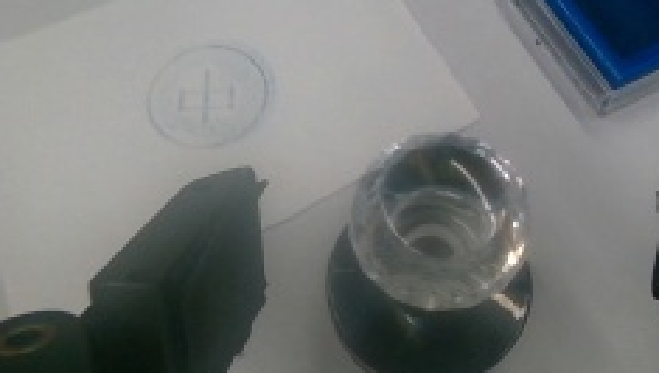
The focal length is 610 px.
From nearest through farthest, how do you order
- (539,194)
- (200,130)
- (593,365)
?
1. (593,365)
2. (539,194)
3. (200,130)

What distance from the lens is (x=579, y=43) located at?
7.51 inches

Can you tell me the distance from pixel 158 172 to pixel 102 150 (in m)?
0.020

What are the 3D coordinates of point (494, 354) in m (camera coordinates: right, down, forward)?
(0.045, 0.045, 0.159)

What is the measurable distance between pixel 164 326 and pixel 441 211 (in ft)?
0.191

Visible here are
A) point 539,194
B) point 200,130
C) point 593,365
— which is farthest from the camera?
point 200,130

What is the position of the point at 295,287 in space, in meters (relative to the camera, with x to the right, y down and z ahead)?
(-0.009, 0.029, 0.179)

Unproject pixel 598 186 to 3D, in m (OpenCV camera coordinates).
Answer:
(0.085, 0.000, 0.183)

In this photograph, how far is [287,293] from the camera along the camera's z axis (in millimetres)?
179

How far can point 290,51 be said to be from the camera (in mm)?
213

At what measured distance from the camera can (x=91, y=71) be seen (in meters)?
0.217

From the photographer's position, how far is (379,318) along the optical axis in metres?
0.163

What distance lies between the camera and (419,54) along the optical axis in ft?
0.685

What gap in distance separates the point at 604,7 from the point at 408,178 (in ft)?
0.411

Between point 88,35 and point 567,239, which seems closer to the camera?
point 567,239

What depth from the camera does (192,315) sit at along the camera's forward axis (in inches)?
3.04

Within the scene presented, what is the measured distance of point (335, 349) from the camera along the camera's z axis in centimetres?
17.1

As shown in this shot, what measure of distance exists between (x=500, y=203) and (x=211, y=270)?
55 millimetres

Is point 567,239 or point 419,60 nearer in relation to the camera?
point 567,239

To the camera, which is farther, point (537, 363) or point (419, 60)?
point (419, 60)

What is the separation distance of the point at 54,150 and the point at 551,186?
157mm

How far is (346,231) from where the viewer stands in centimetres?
18.0

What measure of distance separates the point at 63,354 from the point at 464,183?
7.2 centimetres
